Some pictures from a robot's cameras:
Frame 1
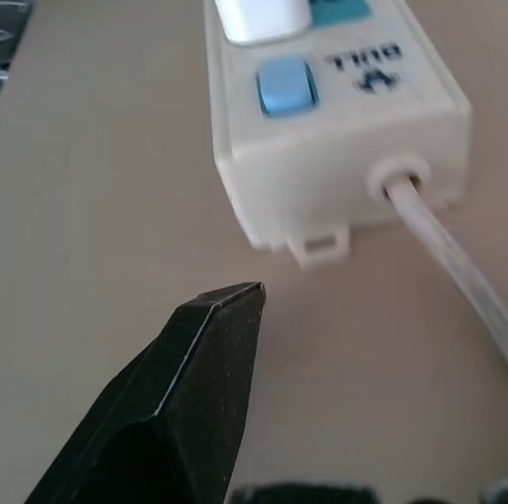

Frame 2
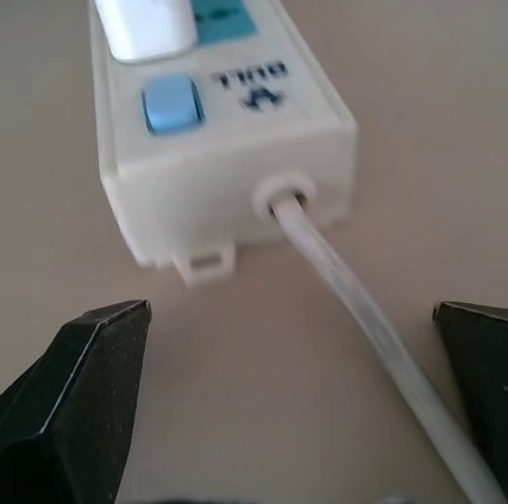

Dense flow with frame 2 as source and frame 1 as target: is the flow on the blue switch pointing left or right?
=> Right.
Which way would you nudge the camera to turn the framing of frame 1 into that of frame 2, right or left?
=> Right.
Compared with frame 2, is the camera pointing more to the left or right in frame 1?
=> Left.
